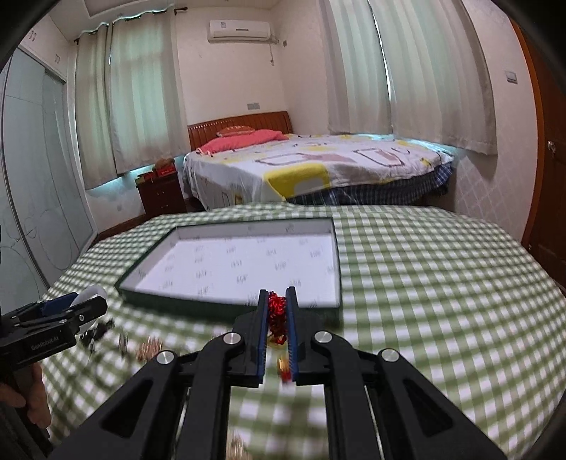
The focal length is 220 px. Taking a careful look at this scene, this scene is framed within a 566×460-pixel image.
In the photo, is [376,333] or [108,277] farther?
[108,277]

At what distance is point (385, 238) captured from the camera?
34.9cm

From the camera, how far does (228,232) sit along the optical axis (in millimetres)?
420

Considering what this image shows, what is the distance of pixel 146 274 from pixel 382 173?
879 millimetres

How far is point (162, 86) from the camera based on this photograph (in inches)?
66.89

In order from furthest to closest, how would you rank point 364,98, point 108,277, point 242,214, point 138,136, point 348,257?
1. point 138,136
2. point 364,98
3. point 242,214
4. point 108,277
5. point 348,257

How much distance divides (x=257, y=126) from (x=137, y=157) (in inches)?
59.67

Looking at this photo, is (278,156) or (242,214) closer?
(242,214)

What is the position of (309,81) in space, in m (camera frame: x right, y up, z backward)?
(0.401, 1.893, -2.014)

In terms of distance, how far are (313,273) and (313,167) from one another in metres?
0.447

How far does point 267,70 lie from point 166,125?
153.2 centimetres

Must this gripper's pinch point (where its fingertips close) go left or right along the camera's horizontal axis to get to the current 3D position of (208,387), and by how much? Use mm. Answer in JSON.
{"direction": "left", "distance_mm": 20}

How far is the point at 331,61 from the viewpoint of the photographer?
1513mm

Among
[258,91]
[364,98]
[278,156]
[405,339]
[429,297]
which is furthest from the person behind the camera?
[258,91]

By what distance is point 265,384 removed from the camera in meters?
0.165

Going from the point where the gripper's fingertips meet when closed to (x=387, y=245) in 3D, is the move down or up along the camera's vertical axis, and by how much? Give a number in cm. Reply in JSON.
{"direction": "up", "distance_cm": 3.3}

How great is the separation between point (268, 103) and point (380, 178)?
2395 millimetres

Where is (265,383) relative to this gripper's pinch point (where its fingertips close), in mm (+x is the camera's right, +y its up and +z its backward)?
(-11, -90, -38)

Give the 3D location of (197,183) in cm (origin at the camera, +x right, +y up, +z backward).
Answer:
(-62.4, 47.3, -161.4)

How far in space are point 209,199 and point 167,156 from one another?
1.315m

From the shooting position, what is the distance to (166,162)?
194.4 centimetres

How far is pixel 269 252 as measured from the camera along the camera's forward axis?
360 millimetres

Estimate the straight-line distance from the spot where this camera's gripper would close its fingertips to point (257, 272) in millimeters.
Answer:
189

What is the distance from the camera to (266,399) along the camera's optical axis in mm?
152

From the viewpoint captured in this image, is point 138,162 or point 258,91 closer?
point 138,162

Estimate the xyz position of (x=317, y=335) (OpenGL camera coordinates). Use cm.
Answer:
(1.6, -3.5, -7.6)

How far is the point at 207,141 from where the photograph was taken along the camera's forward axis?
226.3cm
